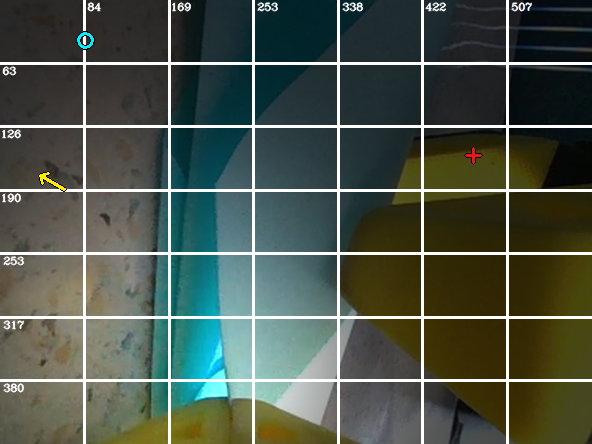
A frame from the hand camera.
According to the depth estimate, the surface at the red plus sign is 137 millimeters from the camera.
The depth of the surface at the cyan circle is 65 millimeters.
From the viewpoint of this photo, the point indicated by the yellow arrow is 62 millimeters away.
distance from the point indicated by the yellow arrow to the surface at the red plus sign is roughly 99 millimeters
